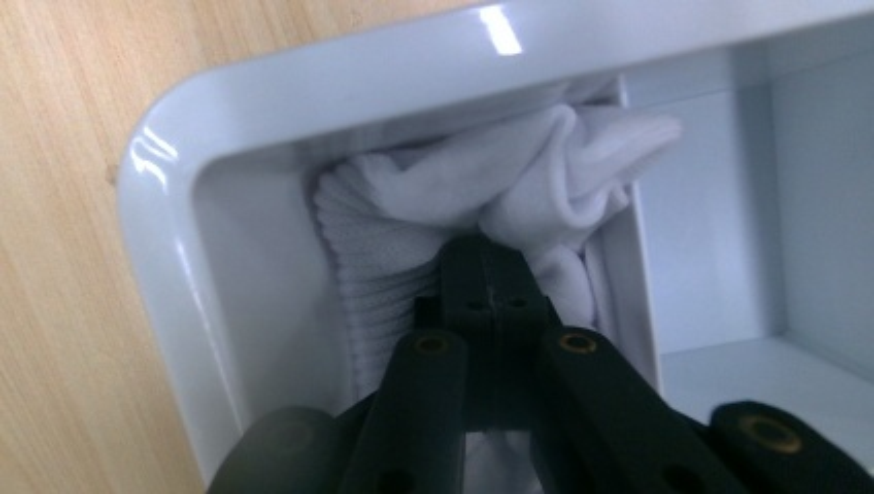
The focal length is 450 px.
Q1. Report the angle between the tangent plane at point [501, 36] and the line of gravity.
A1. 88 deg

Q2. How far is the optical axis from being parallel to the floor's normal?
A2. 11 deg

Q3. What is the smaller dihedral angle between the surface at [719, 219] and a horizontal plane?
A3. 0 deg

